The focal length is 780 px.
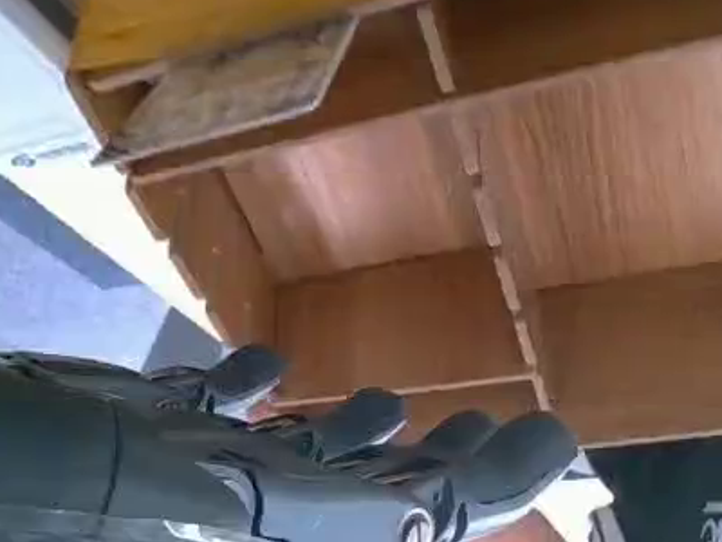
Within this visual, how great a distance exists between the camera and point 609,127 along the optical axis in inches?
9.81

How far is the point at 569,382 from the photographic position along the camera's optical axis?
0.274m

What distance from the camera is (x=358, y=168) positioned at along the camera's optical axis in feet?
0.889

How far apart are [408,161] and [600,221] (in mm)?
71

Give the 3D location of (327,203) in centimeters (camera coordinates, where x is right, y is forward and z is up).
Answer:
(-1.2, 28.2, 2.5)

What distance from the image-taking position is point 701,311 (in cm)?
26.9

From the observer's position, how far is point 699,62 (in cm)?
23.1

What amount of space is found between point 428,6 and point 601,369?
147 mm

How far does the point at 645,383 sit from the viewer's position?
26.4 cm

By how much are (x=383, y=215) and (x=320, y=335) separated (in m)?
0.050

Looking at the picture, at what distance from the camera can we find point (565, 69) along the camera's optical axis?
0.622ft

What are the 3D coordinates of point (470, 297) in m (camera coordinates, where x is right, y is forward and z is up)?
(0.039, 0.276, -0.009)

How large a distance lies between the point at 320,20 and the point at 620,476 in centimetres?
81.4

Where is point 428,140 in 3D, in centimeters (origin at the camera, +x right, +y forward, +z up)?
(2.3, 25.9, 4.4)

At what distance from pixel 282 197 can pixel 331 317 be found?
48mm

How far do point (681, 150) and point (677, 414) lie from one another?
0.282 ft

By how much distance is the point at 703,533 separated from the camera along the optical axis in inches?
31.82

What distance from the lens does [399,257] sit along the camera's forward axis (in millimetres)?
293
